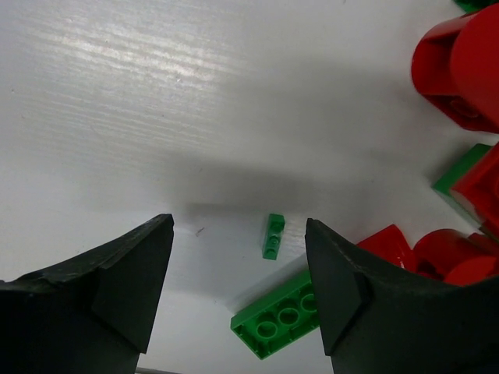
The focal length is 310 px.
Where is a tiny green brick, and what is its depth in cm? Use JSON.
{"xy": [273, 235], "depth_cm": 16.8}
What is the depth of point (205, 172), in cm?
16.3
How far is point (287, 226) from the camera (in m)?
0.174
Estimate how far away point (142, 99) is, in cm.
15.2
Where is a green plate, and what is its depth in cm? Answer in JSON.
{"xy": [281, 321], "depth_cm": 18.0}
